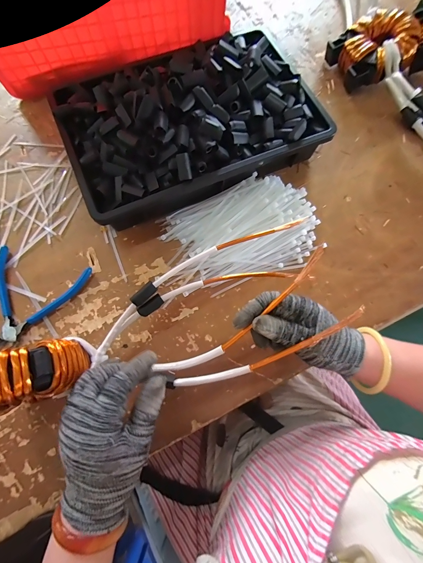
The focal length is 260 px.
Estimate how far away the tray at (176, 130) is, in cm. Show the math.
Edges: (72, 170), (310, 90)
True span ≈ 37.6 cm
Span in the image = sqrt((310 - 72)^2 + (170 - 90)^2) = 251 px
Distance = focal length * true span / span in the image = 260 * 37.6 / 251 = 38.9 cm
